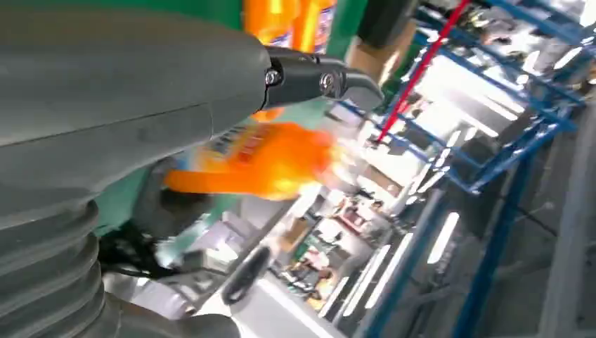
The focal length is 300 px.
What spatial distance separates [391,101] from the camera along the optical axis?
289.2 centimetres

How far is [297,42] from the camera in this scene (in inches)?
20.17
